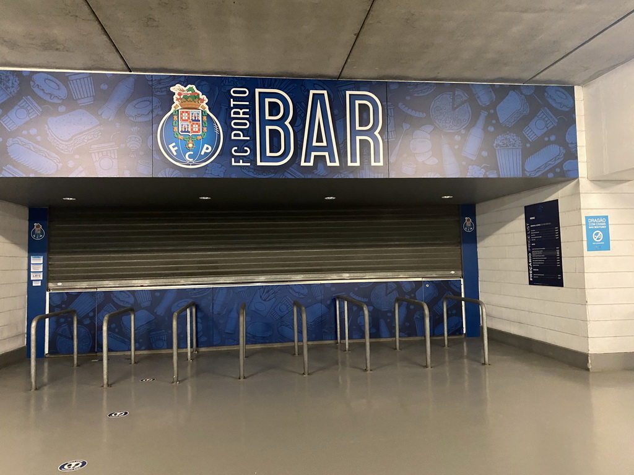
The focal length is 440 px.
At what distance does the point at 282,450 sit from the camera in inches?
104

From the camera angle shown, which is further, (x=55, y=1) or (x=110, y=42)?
(x=110, y=42)

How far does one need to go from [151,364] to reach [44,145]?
2569mm

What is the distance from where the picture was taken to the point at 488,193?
5.45 metres

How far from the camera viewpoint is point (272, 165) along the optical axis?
4148mm

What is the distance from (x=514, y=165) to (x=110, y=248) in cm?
494

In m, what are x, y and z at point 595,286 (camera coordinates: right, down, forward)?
(2.72, 0.48, 4.32)

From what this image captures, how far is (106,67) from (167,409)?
2.95 metres

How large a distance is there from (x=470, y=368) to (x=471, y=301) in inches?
26.9

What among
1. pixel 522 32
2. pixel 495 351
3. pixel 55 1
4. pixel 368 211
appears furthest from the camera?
pixel 368 211

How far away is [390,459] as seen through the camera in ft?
8.20

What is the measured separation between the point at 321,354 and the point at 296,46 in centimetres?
342

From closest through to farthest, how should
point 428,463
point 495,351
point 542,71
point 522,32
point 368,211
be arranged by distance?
point 428,463 < point 522,32 < point 542,71 < point 495,351 < point 368,211

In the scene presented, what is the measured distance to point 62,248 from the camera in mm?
5703

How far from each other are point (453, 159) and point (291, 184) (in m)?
1.62

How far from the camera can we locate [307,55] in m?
3.74

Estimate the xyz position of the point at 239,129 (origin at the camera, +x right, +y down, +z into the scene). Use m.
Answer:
(-0.72, -1.01, 4.12)

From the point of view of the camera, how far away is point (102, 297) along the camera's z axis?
18.5ft

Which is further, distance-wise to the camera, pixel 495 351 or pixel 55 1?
pixel 495 351

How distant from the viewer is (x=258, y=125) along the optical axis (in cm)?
413

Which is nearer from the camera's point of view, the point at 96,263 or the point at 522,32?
the point at 522,32

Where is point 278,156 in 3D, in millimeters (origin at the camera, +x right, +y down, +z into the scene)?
(-358, -759, 4152)

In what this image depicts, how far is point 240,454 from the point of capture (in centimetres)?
261
